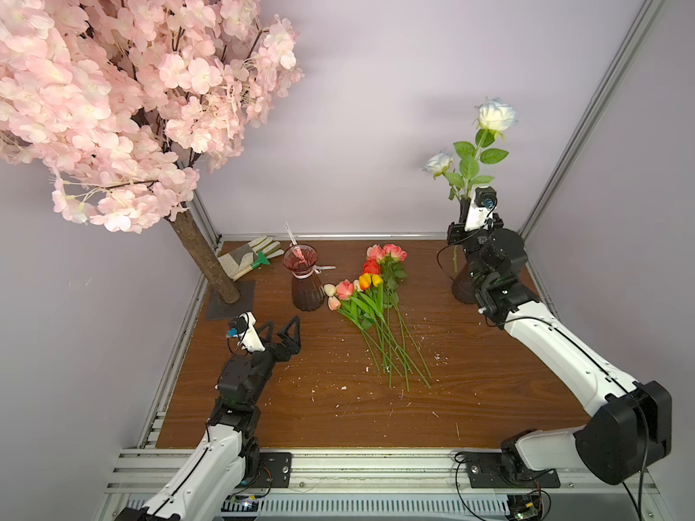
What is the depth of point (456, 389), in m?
0.870
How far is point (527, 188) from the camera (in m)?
1.091
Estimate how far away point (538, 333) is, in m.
0.509
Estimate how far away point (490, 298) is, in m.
0.580
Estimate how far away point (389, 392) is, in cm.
86.7
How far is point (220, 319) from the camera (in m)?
1.022
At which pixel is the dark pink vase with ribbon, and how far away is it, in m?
(308, 293), 0.965 m
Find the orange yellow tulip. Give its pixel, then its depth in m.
(367, 281), 1.051 m
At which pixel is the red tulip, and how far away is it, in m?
(373, 266), 1.082 m
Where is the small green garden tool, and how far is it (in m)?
(261, 259), 1.128 m
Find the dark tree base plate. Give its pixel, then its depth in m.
(217, 309), 1.044 m
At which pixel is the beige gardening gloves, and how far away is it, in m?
(231, 262), 1.168 m
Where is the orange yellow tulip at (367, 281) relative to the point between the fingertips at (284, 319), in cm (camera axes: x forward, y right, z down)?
24.2, 22.1, -8.3
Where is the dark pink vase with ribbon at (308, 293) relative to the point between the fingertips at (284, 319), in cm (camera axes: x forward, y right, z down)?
15.5, 3.9, -5.1
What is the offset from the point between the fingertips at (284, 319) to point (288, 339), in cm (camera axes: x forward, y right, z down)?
-9.1, 2.7, 2.9
